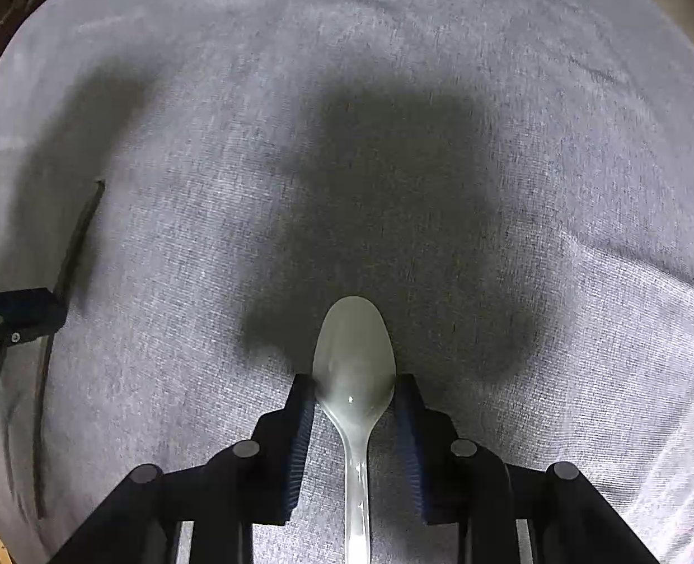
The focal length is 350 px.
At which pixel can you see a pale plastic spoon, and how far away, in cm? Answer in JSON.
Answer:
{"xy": [355, 346], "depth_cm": 12.7}

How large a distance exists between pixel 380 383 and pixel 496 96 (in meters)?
0.150

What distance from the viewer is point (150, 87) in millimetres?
156

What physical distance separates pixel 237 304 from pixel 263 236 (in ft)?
0.105

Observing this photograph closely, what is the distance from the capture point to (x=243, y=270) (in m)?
0.146

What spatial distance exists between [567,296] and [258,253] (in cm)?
14.3

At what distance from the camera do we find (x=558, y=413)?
13.5 cm

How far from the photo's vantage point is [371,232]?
144mm

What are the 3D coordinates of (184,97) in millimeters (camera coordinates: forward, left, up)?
(154, 88, 101)

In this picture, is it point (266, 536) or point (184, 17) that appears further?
point (184, 17)

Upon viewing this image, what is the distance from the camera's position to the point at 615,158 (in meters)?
0.144

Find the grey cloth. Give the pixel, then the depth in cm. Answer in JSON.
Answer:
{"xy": [511, 68], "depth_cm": 15.0}

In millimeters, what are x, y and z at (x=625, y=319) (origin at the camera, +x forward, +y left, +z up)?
(137, -146, -18)

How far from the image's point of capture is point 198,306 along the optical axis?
14.5 centimetres

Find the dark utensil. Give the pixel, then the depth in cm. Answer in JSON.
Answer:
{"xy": [76, 247], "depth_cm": 15.0}

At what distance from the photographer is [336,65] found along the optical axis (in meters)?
0.152

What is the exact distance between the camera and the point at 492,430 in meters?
0.136

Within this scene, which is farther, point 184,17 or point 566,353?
point 184,17

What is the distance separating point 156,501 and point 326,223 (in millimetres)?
120
